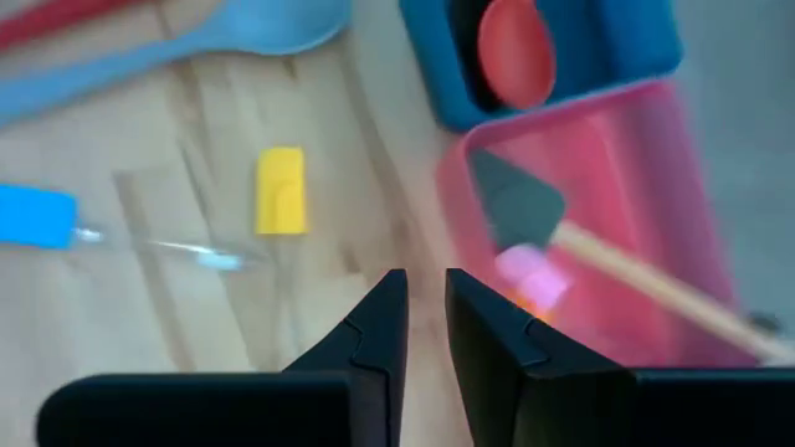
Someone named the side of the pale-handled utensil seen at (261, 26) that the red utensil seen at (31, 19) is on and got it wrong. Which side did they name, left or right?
Right
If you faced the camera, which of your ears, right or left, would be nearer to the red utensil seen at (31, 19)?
Right
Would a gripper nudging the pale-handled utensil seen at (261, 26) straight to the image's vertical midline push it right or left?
Right
